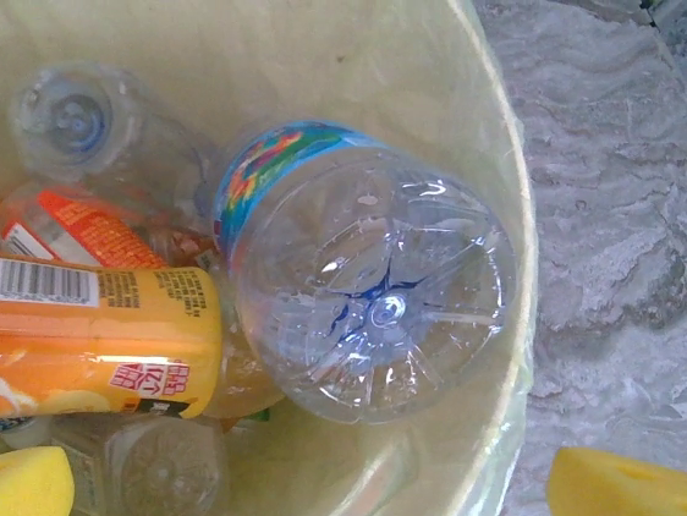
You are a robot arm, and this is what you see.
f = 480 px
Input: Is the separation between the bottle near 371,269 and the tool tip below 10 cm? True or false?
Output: true
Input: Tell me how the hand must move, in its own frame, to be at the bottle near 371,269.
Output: right 1.7 cm, then up 2.2 cm, then forward 5.2 cm
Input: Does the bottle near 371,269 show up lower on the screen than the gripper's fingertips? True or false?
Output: false
